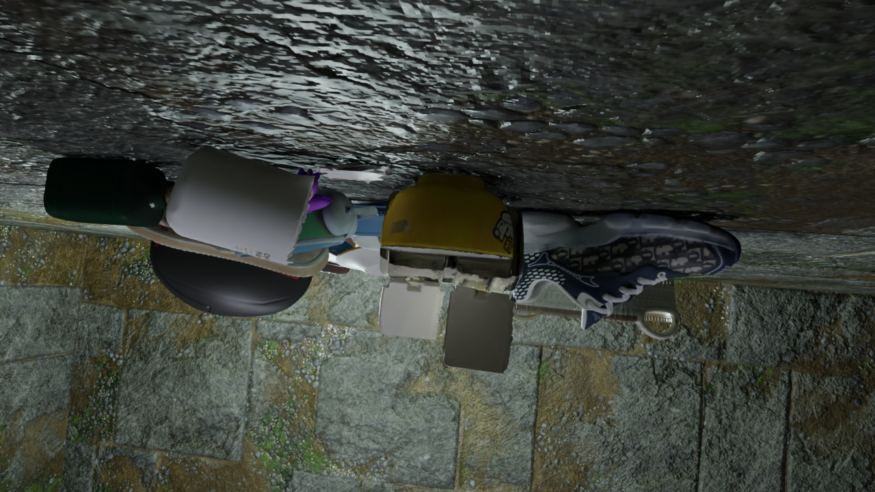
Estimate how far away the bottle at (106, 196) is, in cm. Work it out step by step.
Edges: (45, 186), (165, 194)
True size across the view: about 11.8 cm
Size in pixels = sqrt((165 - 45)^2 + (194 - 186)^2) = 120 px
Focal length: about 630 px
Distance = focal length * true size / size in pixels = 630 * 11.8 / 120 = 62.0 cm
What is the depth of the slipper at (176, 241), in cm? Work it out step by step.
Edges: (128, 227), (328, 257)
True size across the view: about 25.4 cm
Size in pixels = sqrt((328 - 128)^2 + (257 - 227)^2) = 202 px
Distance = focal length * true size / size in pixels = 630 * 25.4 / 202 = 79.2 cm
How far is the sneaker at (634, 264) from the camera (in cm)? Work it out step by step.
Edges: (523, 252), (740, 254)
True size across the view: about 24.6 cm
Size in pixels = sqrt((740 - 523)^2 + (254 - 252)^2) = 217 px
Distance = focal length * true size / size in pixels = 630 * 24.6 / 217 = 71.4 cm
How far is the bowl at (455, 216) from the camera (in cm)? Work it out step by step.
Edges: (383, 220), (514, 233)
True size across the view: about 11.6 cm
Size in pixels = sqrt((514 - 383)^2 + (233 - 220)^2) = 132 px
Distance = focal length * true size / size in pixels = 630 * 11.6 / 132 = 55.4 cm
